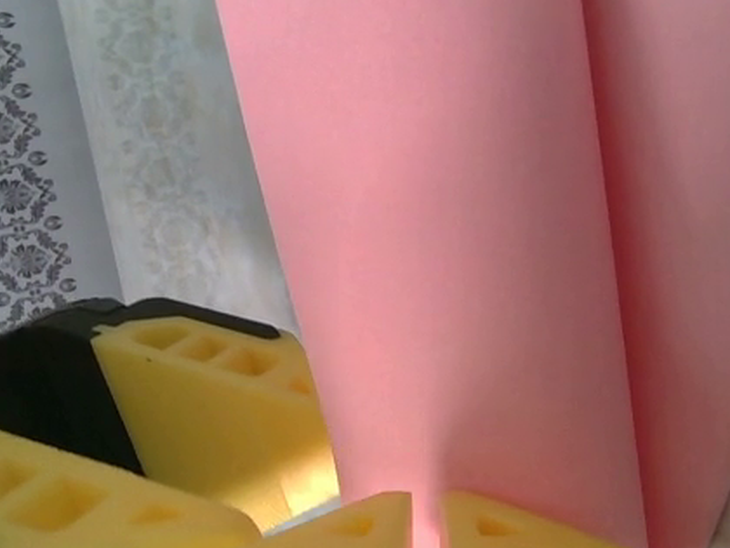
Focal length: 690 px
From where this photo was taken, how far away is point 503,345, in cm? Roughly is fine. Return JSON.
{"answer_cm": 9}
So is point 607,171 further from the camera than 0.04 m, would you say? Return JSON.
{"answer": true}
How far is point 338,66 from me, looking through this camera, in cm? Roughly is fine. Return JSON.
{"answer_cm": 9}
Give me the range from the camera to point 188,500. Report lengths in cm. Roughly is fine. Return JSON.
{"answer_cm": 10}
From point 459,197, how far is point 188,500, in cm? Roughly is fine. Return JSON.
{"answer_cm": 6}
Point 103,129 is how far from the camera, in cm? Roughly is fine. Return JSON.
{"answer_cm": 49}
